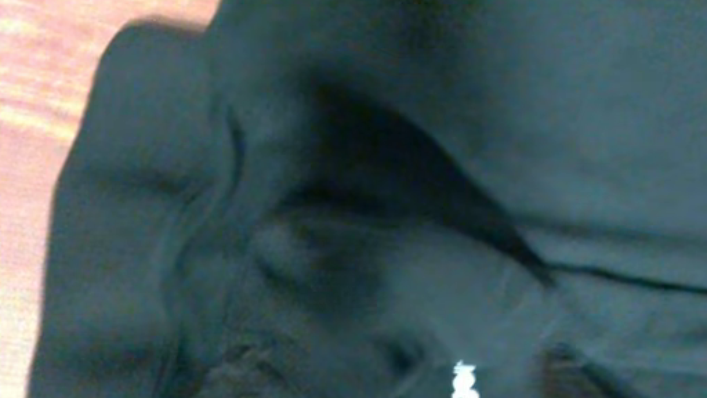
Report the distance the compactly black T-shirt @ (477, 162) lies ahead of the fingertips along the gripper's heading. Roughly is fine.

Still 0.15m.

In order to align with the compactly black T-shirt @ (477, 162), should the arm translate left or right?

Right, that's it.

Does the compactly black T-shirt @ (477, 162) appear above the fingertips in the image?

Yes.

